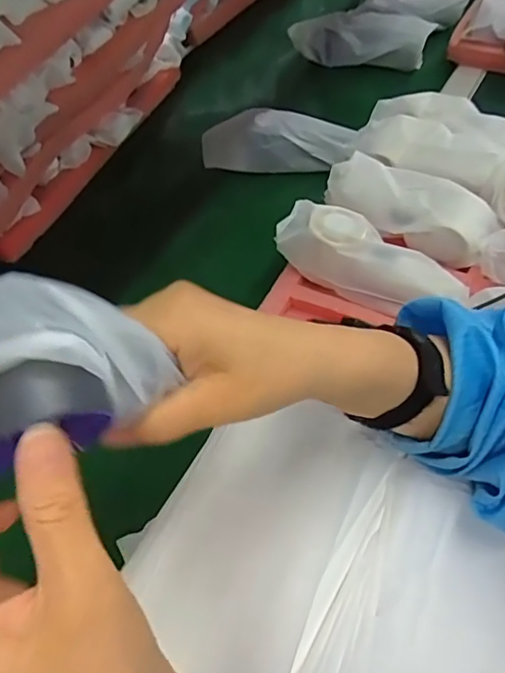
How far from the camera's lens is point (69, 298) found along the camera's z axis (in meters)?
0.200

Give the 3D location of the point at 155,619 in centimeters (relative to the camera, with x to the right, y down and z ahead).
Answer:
(-6.4, 18.8, 34.3)

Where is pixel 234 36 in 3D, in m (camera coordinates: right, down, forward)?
(-0.034, -0.549, 1.016)

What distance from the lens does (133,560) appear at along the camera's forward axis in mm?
363

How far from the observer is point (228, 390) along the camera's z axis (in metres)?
0.250

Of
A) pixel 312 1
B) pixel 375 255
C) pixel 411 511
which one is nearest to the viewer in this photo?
pixel 411 511

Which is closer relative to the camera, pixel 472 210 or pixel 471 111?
pixel 472 210

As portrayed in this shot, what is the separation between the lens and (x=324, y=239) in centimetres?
49.0

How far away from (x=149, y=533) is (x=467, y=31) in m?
0.779

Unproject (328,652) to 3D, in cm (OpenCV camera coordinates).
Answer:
(4.9, 20.6, 33.7)

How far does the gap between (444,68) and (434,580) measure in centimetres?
74.0

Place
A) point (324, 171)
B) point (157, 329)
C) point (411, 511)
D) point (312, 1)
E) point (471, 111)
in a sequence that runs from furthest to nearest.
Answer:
point (312, 1), point (324, 171), point (471, 111), point (411, 511), point (157, 329)

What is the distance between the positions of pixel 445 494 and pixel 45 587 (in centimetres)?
30.4

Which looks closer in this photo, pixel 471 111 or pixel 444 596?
pixel 444 596

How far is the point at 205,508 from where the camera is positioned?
0.385m

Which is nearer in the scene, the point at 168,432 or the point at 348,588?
the point at 168,432

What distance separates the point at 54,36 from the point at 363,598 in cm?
55.5

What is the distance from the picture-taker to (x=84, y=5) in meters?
0.530

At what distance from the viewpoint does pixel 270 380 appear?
0.252 m

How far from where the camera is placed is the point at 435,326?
0.413 meters

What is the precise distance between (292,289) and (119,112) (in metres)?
0.378

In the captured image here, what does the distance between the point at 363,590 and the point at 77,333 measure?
276 mm

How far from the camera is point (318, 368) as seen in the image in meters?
0.260
